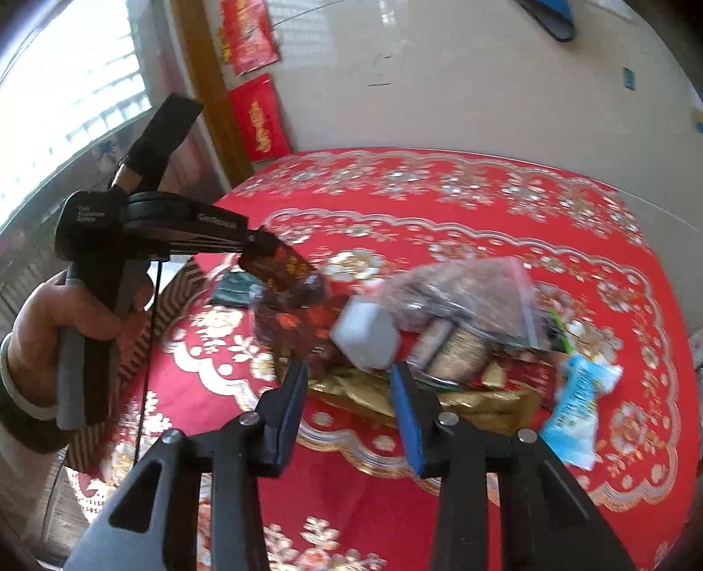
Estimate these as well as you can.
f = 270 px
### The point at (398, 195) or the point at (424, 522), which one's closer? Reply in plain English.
The point at (424, 522), by the look of it.

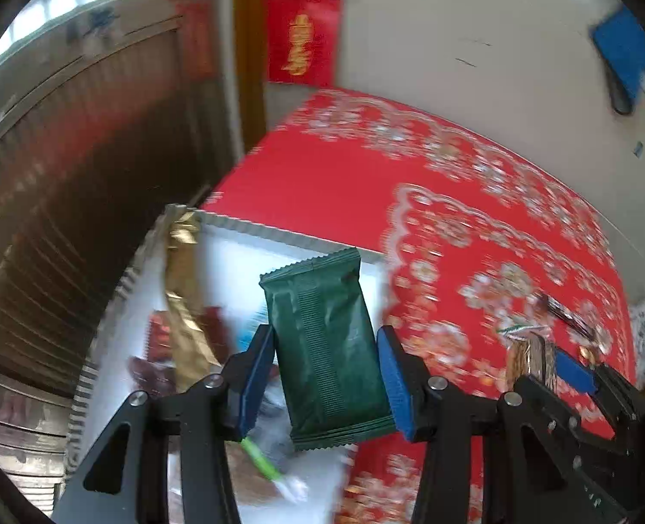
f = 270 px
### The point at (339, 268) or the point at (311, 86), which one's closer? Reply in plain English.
The point at (339, 268), by the look of it.

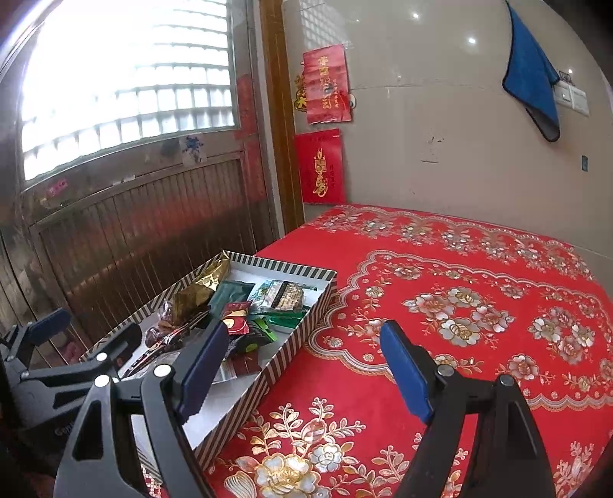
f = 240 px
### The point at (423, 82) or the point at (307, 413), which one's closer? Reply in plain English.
The point at (307, 413), by the look of it.

